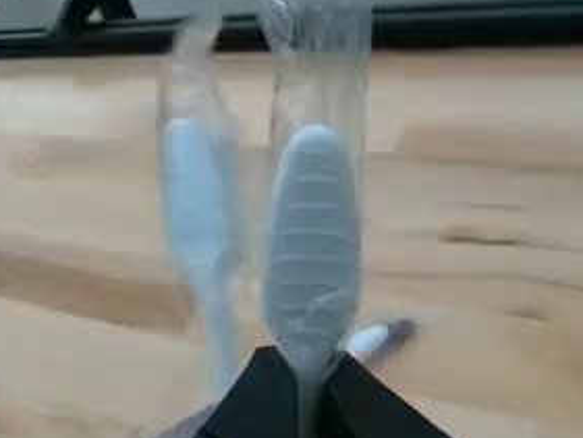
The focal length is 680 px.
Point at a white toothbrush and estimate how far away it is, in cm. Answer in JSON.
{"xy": [314, 231], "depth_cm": 10.1}
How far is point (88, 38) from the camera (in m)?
0.526
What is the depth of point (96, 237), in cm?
37.2
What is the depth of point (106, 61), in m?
0.518
